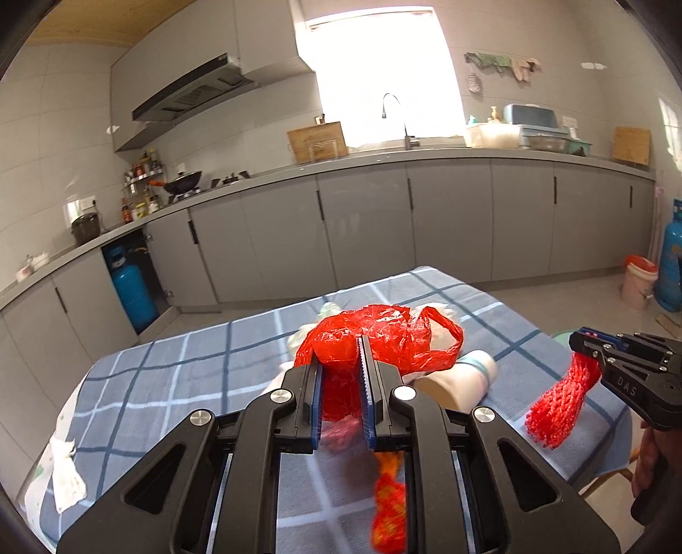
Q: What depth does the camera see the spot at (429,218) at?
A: 119.1 centimeters
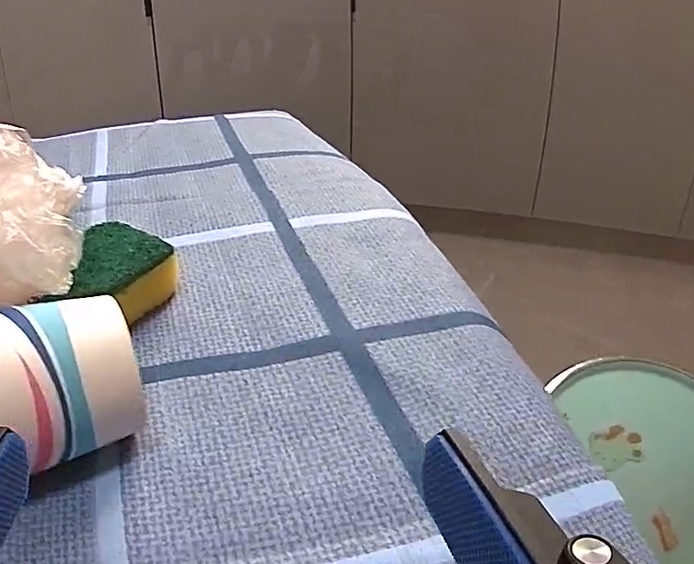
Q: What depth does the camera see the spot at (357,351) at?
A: 23.8 centimeters
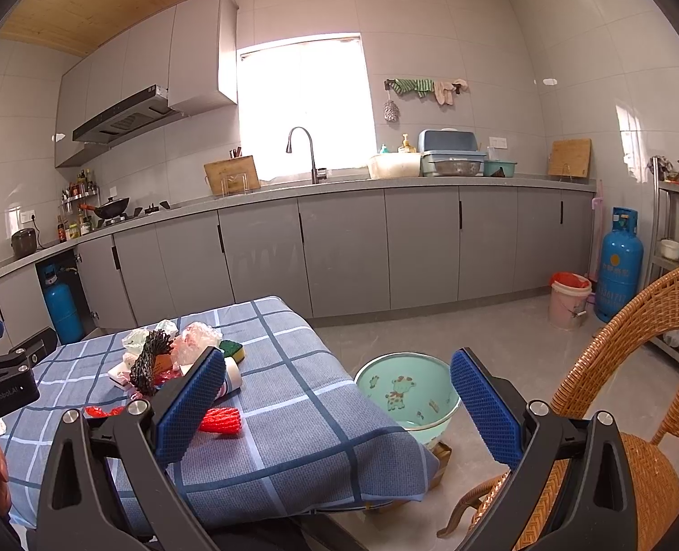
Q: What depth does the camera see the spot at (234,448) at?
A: 27.9 centimeters
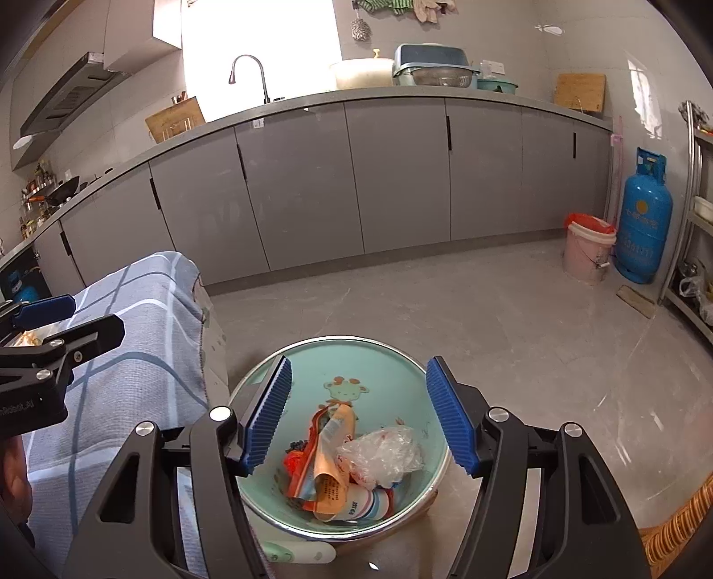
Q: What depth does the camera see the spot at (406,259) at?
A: 126.3 centimeters
